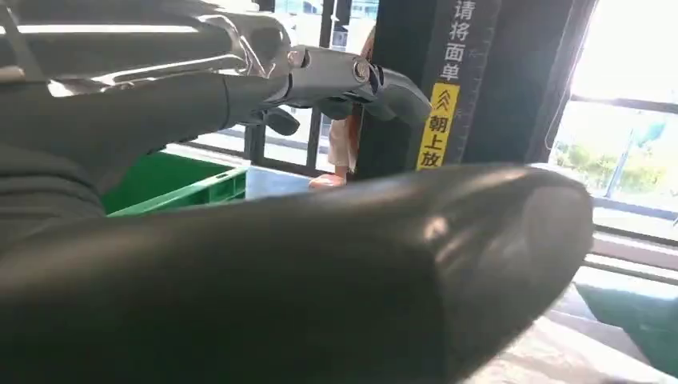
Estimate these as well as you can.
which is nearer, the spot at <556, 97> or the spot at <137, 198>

spot at <556, 97>

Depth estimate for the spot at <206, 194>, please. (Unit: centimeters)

36.3

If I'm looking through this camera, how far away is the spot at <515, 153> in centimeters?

28.7

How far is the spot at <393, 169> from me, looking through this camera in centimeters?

31.5

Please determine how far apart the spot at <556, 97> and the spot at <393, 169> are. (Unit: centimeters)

14.3

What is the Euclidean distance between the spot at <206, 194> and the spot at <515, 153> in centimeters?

30.2

